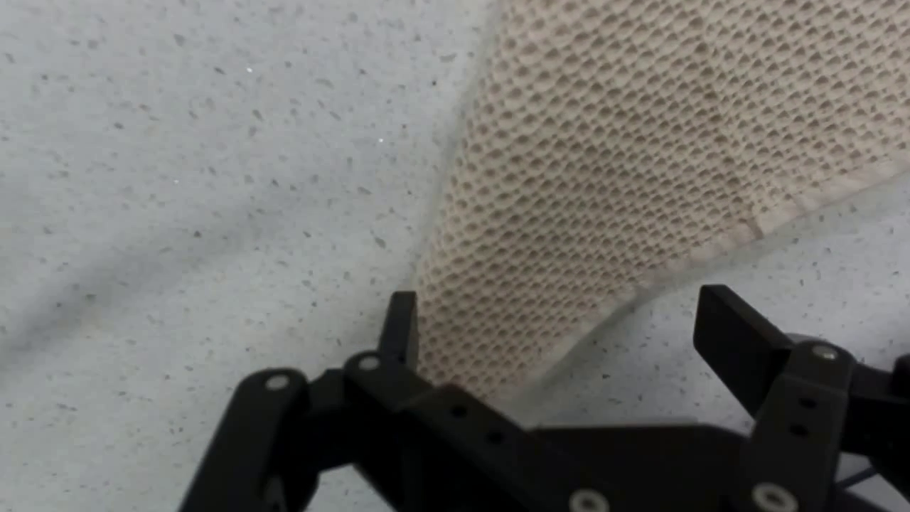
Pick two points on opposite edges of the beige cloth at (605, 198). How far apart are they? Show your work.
Physical span ≈ 13.0 cm
Edges: (444, 198), (840, 198)
Apparent span = 840 − 444 = 396 px
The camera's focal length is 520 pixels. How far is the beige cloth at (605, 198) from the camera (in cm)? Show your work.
Depth = focal length × physical span ÷ apparent span = 520 × 13.0 ÷ 396 = 17.1 cm
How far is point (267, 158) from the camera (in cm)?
16.8
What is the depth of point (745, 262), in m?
0.193
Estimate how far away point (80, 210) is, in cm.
17.3
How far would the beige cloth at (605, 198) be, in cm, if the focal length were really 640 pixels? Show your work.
Depth = focal length × physical span ÷ apparent span = 640 × 13.0 ÷ 396 = 21.0 cm
